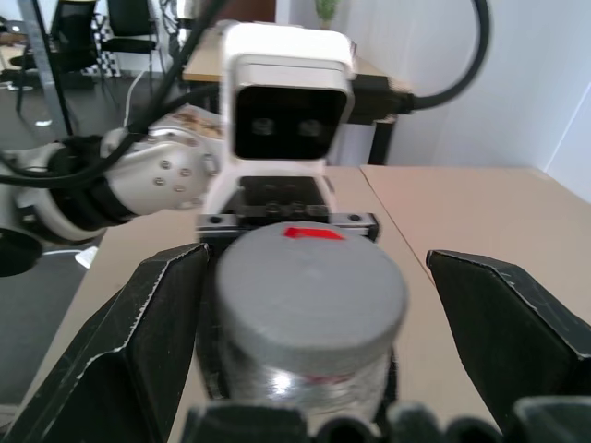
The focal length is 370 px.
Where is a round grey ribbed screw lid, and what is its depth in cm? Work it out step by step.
Pixel: (312, 305)
Edge pixels: (217, 275), (400, 320)
Size in pixels = √((400 - 217)² + (320 - 275)²) = 188 px
Real size ≈ 4.6 cm
Distance = focal length · real size / size in pixels = 370 · 4.6 / 188 = 9.1 cm
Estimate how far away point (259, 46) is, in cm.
12.3
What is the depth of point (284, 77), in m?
0.122
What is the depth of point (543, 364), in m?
0.062
